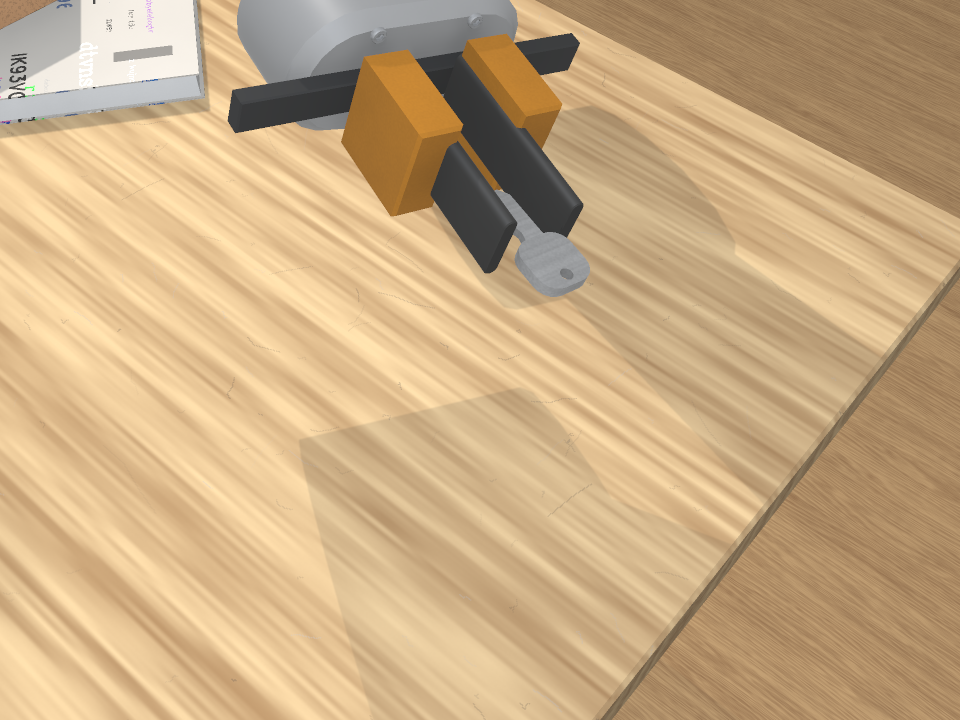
Q1. Guess how far pixel [698, 718] is from the lens.
1: 33.5 cm
2: 124.4 cm
3: 64.6 cm
A1. 2: 124.4 cm

Q2. Of the two, the key located at [545, 255] and pixel [904, 153], which is closest to the camera?
1: the key located at [545, 255]
2: pixel [904, 153]
A2. 1: the key located at [545, 255]

Q3. Judge whether pixel [94, 55] lies more than 30 cm away from the camera.
1: Yes
2: No
A3. 1: Yes

Q4. Quick one: pixel [496, 255] nearer the lens than pixel [197, 39]?
1: Yes
2: No
A4. 1: Yes

Q5. How far is pixel [267, 64] from where the picture was taken?
1: 100.2 cm
2: 47.0 cm
3: 32.2 cm
4: 68.7 cm
A5. 3: 32.2 cm

